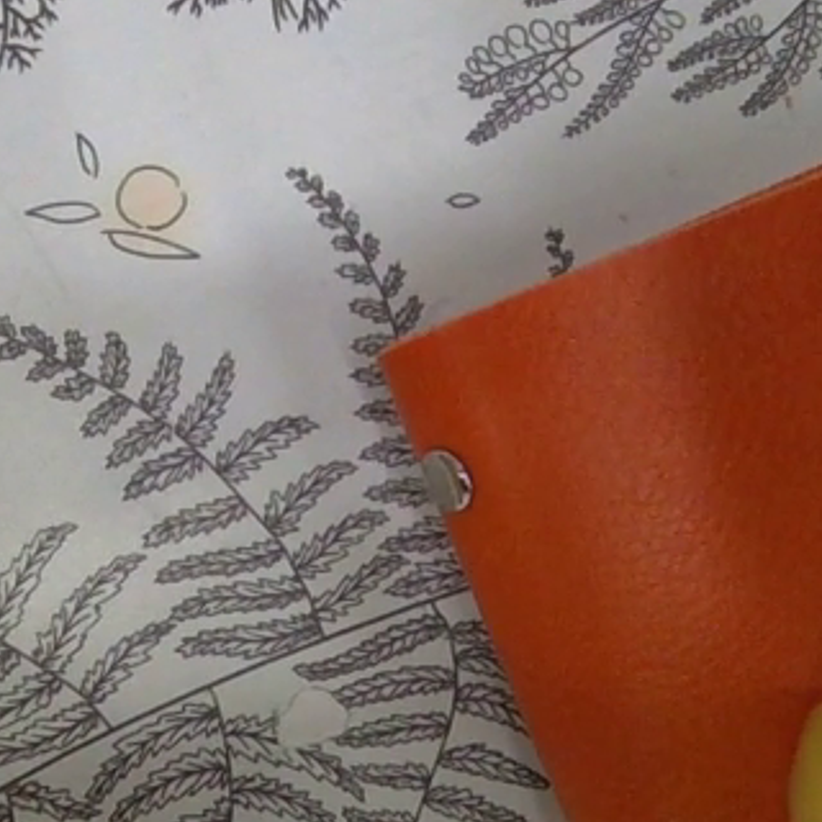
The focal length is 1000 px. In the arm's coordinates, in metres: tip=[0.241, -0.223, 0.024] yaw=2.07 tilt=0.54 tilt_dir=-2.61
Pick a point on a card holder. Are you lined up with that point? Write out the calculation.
Card holder: pixel (782, 527)
Going straight down, the gripper lands at: (296, 735)
Error right in the image ≈ 0.045 m
Error up in the image ≈ 0.021 m
Image right, in the arm's axes = (cos(yaw), sin(yaw)) = (cos(2.07), sin(2.07)) = (-0.479, 0.878)
Image up, in the arm's axes = (-sin(yaw), cos(yaw)) = (-0.878, -0.479)
Move = error right · image right + error up · image up = 0.045 · (-0.479, 0.878) + 0.021 · (-0.878, -0.479) = (-0.040, 0.029) m
Target = tip + move = (0.241, -0.223) + (-0.040, 0.029) = (0.201, -0.194) m
Length of the move = √((-0.040)² + 0.029²) = 0.049 m
Lined up (within 0.02 m)? 0.049 ≥ 0.02, so no
